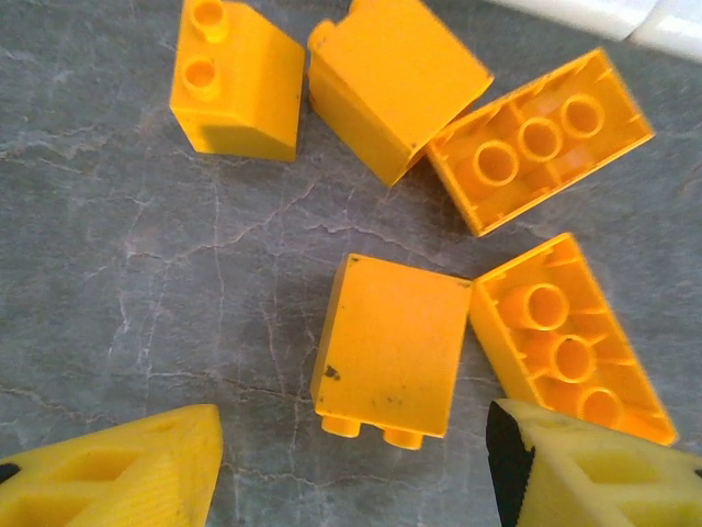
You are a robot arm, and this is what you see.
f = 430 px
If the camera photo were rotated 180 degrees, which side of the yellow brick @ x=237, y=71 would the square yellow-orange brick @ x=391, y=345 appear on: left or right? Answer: left
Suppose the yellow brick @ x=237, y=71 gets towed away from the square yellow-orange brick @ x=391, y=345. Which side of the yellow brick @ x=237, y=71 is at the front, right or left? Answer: left
